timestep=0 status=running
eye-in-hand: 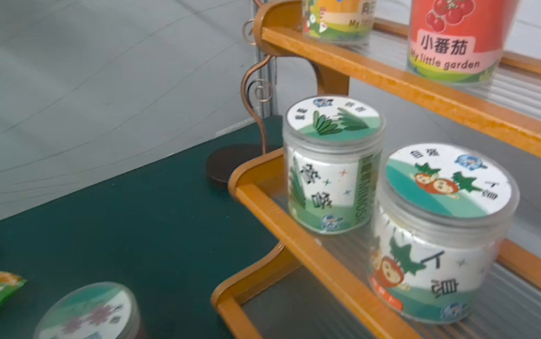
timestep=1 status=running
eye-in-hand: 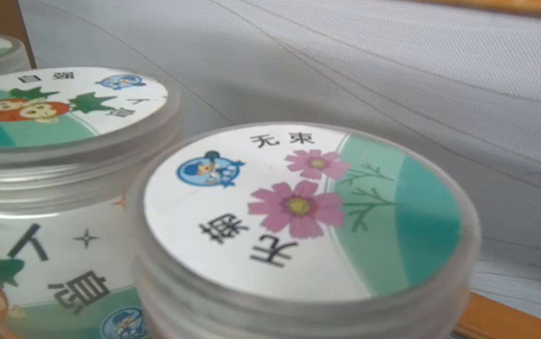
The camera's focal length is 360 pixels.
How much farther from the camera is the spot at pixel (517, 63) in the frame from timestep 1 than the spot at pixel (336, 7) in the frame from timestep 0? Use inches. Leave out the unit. 2.2
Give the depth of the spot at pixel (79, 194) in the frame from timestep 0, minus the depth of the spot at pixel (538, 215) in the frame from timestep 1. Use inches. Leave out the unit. 12.1
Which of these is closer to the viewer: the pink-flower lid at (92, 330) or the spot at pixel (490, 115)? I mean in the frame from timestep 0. spot at pixel (490, 115)
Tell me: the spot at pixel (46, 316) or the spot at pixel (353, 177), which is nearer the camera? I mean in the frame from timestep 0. spot at pixel (353, 177)
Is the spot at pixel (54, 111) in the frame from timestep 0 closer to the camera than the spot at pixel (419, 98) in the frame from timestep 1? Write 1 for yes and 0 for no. 0
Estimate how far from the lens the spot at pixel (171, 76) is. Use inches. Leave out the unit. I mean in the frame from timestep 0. 27.5
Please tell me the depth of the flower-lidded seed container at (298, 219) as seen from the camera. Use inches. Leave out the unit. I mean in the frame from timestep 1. 3.2
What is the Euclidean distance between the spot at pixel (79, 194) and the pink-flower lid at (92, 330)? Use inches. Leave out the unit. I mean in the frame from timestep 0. 14.8
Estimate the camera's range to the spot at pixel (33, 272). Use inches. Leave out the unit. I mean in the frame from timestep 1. 4.9
